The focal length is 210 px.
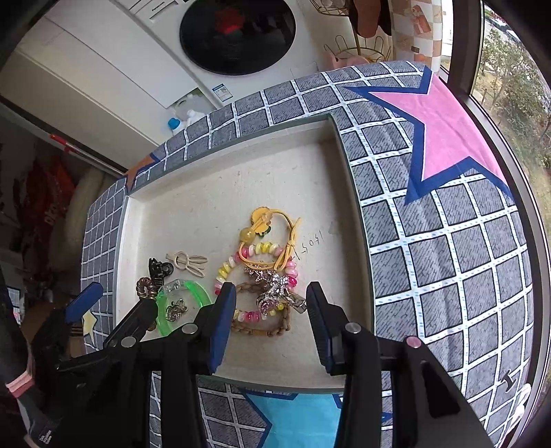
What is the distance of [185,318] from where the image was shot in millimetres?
195

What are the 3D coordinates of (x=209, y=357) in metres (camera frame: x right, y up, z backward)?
(-0.022, -0.045, -0.066)

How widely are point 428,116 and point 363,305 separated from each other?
0.200 meters

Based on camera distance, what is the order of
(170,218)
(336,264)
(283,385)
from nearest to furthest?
(283,385) → (336,264) → (170,218)

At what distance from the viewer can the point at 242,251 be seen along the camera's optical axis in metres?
0.176

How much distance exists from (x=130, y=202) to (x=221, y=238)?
177 millimetres

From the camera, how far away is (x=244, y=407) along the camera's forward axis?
15.1cm

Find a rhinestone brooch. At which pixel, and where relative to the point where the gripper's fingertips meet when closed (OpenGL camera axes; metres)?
[276, 293], offset (0.003, -0.004, -0.016)

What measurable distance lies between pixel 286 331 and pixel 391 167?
0.162 metres

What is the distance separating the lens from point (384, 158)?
159 millimetres

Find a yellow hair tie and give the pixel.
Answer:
[272,238]

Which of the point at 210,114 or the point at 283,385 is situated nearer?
the point at 283,385

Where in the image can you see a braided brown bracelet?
(263, 322)

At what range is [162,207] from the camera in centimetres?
25.6

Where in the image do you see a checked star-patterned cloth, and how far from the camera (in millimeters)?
(448,224), 125 millimeters

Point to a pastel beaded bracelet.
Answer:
(292,273)

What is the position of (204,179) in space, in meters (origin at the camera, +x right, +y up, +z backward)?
(-0.076, 0.065, -0.234)

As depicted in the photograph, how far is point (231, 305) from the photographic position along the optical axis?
0.108m

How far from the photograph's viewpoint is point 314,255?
0.530ft

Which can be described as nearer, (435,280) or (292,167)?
(435,280)

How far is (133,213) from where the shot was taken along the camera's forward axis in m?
0.264

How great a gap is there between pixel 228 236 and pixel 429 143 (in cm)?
21.5
